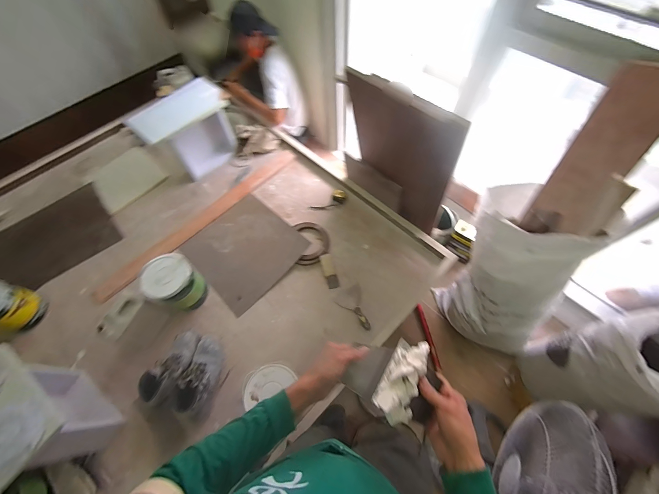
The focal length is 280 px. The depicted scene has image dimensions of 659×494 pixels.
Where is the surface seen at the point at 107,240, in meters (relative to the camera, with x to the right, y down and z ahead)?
(-1.104, -0.034, 1.385)

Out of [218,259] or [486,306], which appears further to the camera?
[218,259]

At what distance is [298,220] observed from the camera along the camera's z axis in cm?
141.5

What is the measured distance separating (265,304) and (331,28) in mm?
1444

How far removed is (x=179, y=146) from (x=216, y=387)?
3.572 feet

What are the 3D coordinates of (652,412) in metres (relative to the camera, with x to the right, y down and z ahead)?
(0.956, 0.488, 0.823)

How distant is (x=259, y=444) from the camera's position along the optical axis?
0.425 m

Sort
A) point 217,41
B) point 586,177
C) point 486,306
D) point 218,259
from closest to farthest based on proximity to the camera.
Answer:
point 586,177 < point 486,306 < point 218,259 < point 217,41

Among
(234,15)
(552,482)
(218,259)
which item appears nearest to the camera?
(552,482)

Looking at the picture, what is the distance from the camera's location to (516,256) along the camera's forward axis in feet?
3.267

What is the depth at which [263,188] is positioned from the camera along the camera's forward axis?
151.8cm

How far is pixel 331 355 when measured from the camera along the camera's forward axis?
48.4cm

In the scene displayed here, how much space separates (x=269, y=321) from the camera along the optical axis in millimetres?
1189

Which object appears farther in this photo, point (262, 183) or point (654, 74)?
point (262, 183)

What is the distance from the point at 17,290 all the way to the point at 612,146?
2.205m

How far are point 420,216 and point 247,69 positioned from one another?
1.426 metres

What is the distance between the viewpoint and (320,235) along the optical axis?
1377 mm

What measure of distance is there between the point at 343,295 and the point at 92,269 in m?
1.199

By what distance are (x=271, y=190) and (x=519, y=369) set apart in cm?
152.5

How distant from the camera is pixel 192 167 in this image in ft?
5.134

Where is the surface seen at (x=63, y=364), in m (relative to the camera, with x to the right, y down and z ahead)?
(-1.049, 0.464, 1.097)

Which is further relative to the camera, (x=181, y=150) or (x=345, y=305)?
(x=181, y=150)

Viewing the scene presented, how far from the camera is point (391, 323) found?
1.145m
